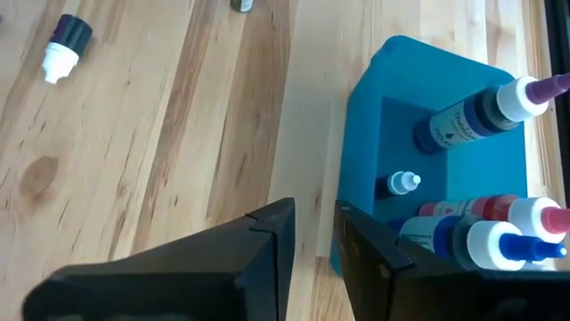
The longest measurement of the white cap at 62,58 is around 2.6 cm.
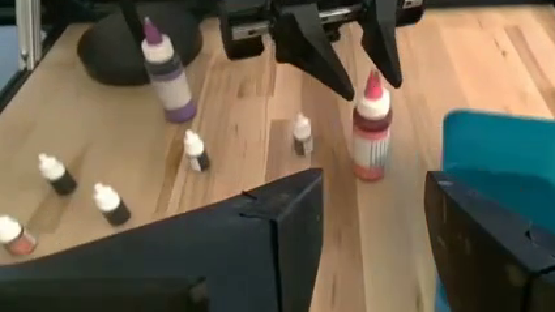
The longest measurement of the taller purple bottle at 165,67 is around 11.5 cm.
